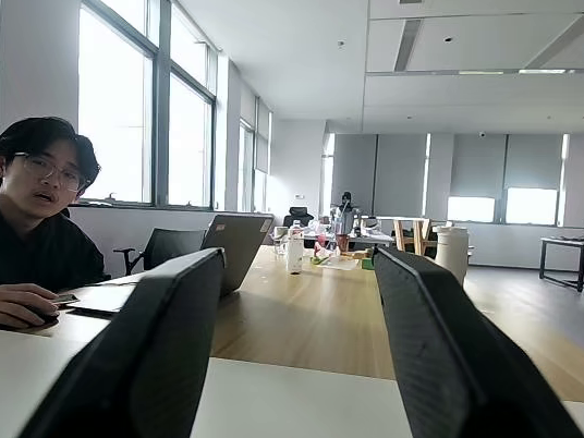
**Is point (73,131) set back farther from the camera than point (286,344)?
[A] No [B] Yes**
[B] Yes

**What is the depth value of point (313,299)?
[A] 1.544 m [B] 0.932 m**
[B] 0.932 m

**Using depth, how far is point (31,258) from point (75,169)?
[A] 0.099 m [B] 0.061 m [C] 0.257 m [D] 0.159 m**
[C] 0.257 m

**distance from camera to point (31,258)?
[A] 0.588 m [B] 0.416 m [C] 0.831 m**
[C] 0.831 m

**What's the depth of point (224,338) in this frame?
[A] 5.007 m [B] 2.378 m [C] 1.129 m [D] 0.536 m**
[D] 0.536 m

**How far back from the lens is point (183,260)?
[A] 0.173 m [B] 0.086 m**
[B] 0.086 m

